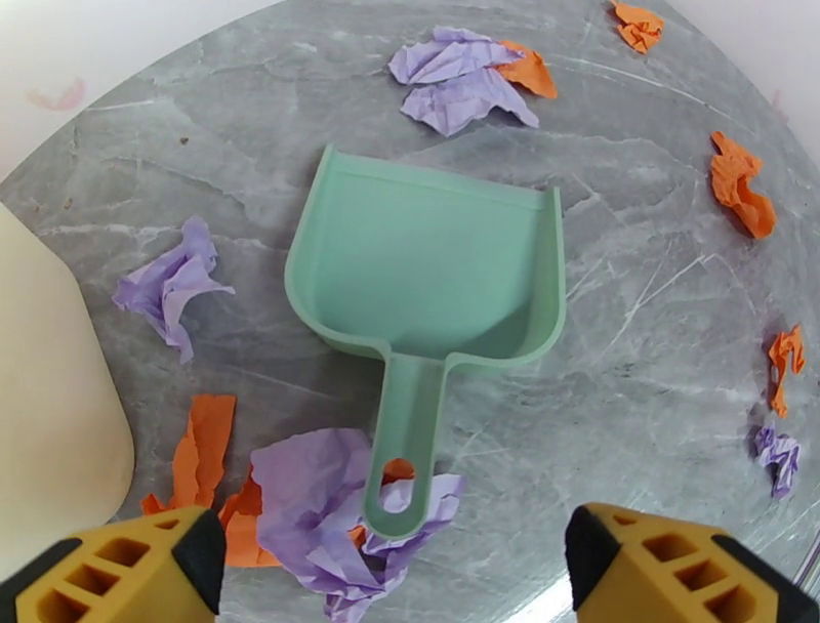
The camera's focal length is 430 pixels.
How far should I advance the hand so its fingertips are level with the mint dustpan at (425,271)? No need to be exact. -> about 16 cm
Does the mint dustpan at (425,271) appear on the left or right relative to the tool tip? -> right
